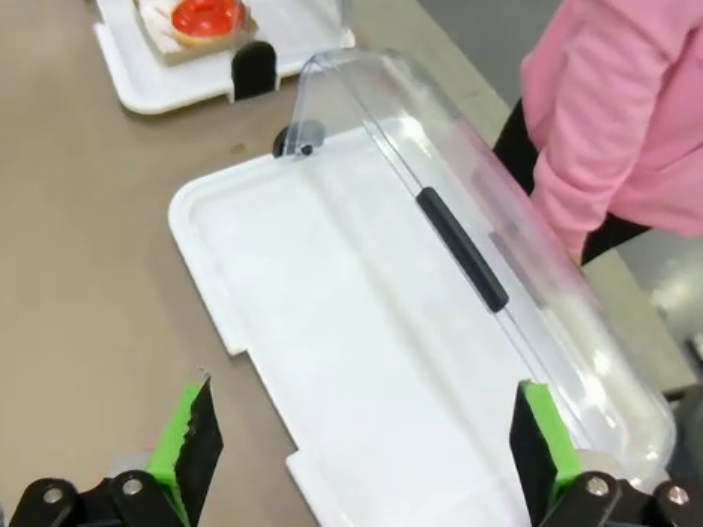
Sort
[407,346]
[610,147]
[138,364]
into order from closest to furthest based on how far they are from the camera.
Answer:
[610,147]
[138,364]
[407,346]

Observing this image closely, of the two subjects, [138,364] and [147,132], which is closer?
[138,364]

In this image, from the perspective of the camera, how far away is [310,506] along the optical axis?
419 mm

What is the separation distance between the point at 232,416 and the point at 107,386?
116mm

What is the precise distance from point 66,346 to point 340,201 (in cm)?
31.1

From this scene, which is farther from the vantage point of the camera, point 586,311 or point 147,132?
point 147,132

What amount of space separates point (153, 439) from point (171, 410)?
3.1 centimetres

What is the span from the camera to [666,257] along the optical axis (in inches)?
73.45

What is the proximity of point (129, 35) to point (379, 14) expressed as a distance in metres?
1.686

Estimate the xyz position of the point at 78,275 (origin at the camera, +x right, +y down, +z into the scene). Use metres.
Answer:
(-0.265, 0.013, 0.484)

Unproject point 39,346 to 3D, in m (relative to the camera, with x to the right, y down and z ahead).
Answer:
(-0.290, 0.079, 0.446)

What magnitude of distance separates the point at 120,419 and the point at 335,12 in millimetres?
512

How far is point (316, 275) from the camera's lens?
1.723 ft

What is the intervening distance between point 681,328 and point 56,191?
198.0 cm

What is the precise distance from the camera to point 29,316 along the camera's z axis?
0.456 metres

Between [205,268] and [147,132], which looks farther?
[147,132]

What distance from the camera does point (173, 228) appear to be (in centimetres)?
49.8

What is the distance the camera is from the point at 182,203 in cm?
51.2

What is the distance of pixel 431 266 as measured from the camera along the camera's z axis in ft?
1.826

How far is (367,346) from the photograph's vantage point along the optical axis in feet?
1.650

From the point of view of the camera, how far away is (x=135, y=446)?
428 mm

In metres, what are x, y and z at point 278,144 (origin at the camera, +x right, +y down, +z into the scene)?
(-0.074, -0.120, 0.538)

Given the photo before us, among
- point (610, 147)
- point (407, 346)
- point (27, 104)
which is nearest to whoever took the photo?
point (610, 147)
